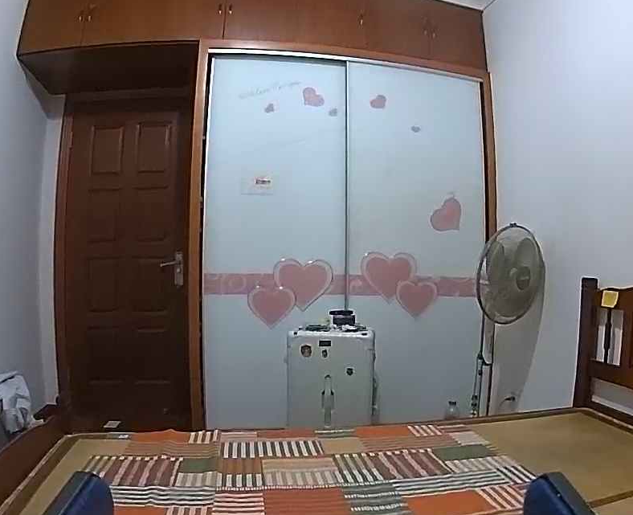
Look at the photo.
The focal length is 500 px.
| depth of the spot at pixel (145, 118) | 287 cm |
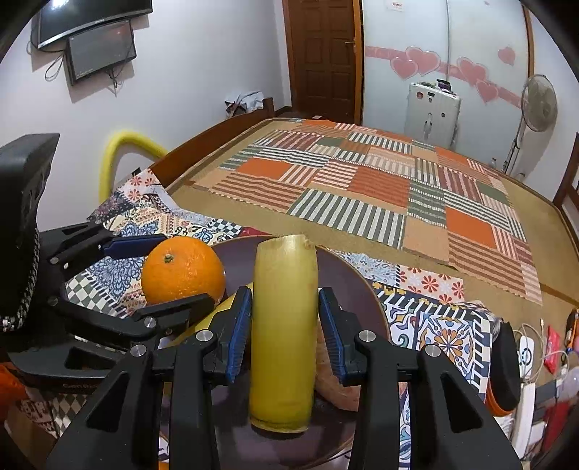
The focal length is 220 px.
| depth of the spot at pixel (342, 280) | 17 cm |
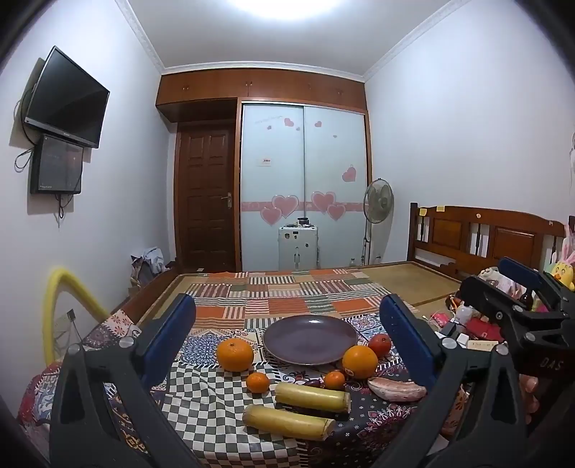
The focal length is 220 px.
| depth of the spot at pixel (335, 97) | 225 cm |
